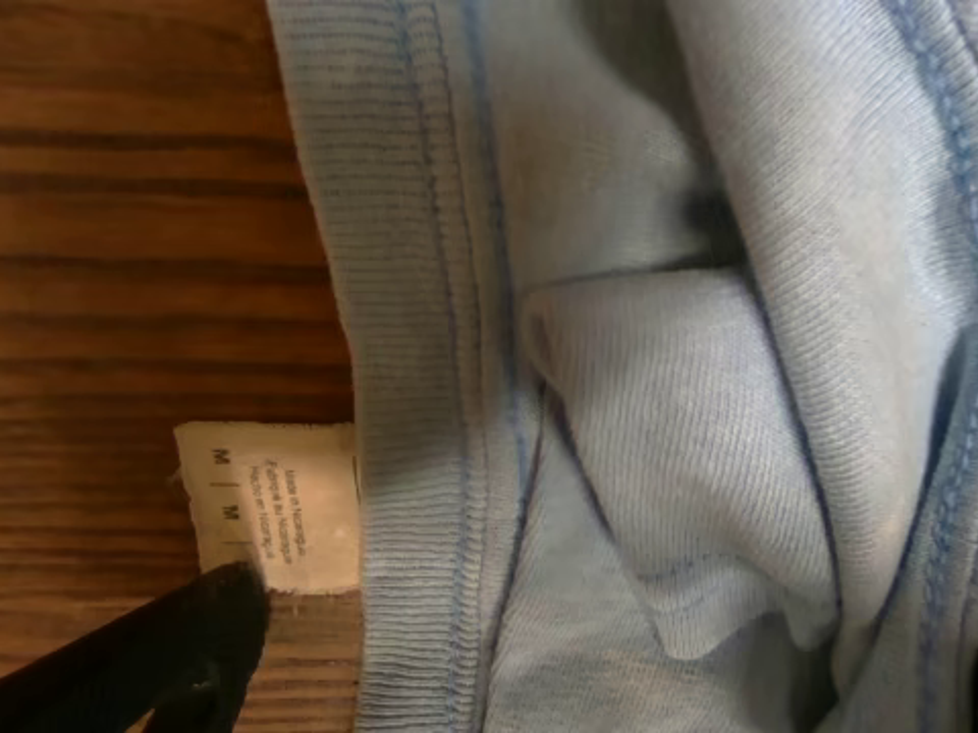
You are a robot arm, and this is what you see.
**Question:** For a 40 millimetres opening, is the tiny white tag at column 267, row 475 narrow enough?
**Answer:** yes

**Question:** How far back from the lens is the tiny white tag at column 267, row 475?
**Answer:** 9.0 centimetres

